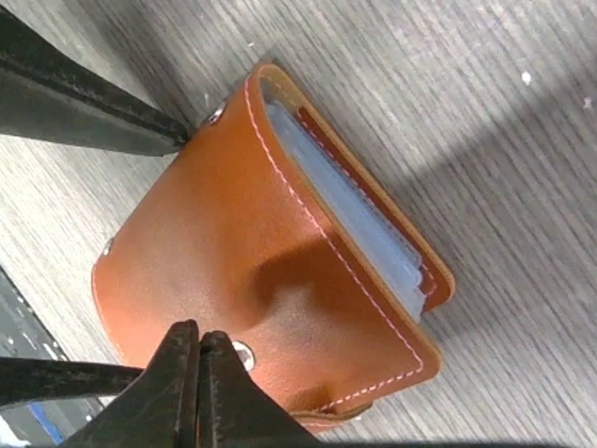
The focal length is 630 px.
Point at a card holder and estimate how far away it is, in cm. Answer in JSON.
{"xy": [235, 254], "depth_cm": 15.4}
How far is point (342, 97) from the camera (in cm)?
14.4
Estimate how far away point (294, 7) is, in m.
0.140
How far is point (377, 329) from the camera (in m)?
0.137
